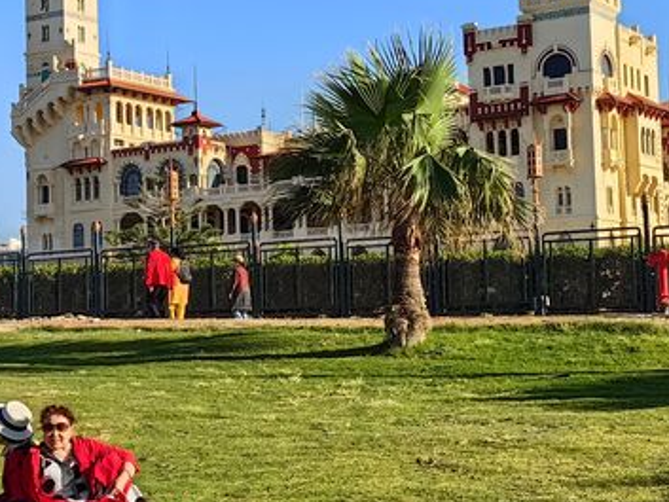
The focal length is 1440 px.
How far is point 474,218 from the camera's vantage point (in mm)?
20112

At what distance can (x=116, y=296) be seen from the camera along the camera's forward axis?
33224mm

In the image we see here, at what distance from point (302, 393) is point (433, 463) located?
6.34 meters

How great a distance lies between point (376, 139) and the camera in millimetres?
20057

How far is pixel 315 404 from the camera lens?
1559 cm

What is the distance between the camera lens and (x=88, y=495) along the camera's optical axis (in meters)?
7.91

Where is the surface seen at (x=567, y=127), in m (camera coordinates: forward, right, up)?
(73.79, 12.01, 6.35)

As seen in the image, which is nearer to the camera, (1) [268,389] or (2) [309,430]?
(2) [309,430]

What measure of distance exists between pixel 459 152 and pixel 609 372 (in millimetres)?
4144

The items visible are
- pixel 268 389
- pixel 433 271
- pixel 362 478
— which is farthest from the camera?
pixel 433 271

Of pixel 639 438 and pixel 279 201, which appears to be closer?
pixel 639 438

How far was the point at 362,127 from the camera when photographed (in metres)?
20.1

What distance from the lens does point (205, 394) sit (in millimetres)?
16625

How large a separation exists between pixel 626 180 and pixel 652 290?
2037 inches

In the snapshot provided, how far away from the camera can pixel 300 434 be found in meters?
12.8

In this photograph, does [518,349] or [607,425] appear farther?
[518,349]

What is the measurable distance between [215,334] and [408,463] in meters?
13.4

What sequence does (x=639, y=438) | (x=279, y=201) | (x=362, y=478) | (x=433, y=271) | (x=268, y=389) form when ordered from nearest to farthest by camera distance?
(x=362, y=478), (x=639, y=438), (x=268, y=389), (x=279, y=201), (x=433, y=271)

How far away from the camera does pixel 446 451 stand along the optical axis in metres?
11.1

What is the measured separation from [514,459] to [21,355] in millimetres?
13290

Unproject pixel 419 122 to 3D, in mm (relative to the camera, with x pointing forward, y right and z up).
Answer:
(20028, 1192, 1801)

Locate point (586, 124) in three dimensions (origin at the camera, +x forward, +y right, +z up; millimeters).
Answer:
(73649, 12968, 6532)

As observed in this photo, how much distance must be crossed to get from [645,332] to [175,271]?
10.8 meters
